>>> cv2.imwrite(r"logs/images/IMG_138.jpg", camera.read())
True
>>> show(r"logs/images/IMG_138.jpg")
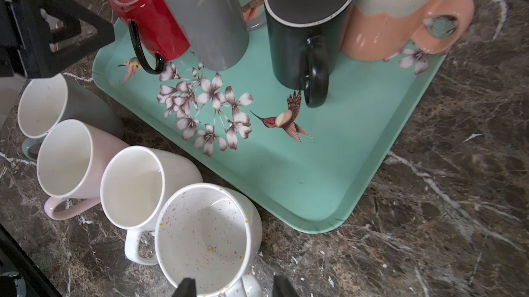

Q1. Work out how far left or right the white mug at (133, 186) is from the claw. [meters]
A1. left: 0.126

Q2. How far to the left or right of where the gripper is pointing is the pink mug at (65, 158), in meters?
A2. left: 0.202

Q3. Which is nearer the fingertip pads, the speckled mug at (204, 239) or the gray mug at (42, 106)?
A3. speckled mug

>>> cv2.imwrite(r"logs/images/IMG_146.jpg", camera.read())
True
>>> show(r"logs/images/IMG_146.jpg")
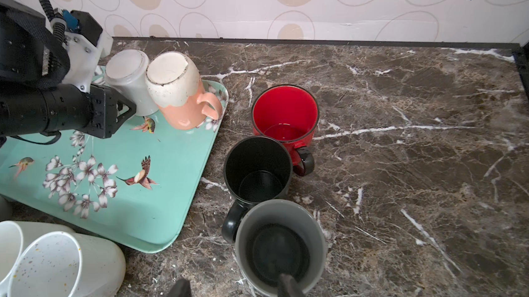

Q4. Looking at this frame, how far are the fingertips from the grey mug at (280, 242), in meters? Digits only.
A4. 0.208

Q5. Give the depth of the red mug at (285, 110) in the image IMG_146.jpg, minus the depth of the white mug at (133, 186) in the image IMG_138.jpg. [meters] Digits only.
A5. 0.058

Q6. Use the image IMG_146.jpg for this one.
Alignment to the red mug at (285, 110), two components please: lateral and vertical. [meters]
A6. right: 0.081; up: 0.018

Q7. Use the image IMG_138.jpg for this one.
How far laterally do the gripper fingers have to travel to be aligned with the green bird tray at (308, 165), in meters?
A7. right: 0.090

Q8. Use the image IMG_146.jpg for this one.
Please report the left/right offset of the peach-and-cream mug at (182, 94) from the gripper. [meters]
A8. left: 0.077

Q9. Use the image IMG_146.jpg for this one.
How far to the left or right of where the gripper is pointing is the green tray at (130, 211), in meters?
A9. left: 0.170

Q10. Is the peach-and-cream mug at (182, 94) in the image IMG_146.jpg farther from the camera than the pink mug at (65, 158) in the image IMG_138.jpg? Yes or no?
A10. yes

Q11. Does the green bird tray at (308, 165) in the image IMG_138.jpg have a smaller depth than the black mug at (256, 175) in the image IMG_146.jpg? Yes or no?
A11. yes

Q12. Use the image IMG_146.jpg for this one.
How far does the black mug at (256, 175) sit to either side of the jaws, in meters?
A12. right: 0.036

